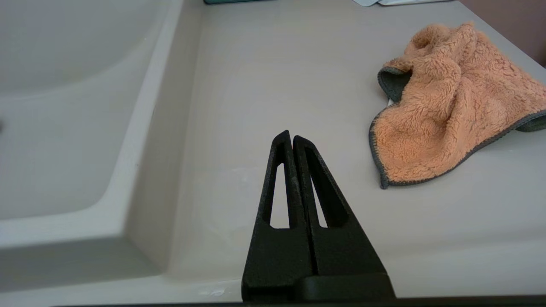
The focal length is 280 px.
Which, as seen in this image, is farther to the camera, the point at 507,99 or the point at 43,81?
the point at 43,81

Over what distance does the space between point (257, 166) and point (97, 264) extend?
0.128 metres

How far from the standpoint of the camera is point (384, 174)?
0.685 feet

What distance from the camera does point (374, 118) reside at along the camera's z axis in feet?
0.780

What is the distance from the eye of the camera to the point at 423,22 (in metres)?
0.332

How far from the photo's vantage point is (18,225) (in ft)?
0.485

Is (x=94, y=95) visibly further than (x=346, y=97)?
Yes

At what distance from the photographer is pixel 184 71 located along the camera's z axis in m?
0.271

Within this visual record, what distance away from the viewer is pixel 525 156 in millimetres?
218

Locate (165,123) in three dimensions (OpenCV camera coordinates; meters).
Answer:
(-0.084, -0.024, 0.212)

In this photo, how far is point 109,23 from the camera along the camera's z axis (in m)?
0.333

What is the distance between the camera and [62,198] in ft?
0.856

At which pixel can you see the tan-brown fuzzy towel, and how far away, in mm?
(452,107), 224 mm

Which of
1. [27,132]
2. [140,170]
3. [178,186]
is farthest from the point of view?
[27,132]

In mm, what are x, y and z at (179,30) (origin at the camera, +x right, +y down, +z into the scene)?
(-92, -122, 266)

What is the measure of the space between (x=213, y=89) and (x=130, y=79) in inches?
5.16

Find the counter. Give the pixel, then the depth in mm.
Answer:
[298,76], 292 mm

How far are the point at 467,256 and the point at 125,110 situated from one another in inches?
13.83

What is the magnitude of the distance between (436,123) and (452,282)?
0.123 m
